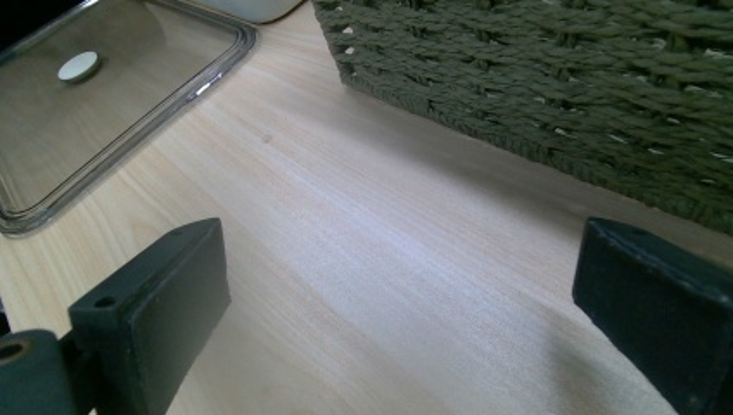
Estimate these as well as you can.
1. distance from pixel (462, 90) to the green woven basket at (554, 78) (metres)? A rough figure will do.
0.04 m.
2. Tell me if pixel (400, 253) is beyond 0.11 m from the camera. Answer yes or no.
Yes.
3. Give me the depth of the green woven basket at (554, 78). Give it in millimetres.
116 mm.
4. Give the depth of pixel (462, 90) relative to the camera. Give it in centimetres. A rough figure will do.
15 cm.
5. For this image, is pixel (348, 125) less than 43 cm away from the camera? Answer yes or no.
Yes.
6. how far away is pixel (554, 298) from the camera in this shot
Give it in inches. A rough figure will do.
5 in.
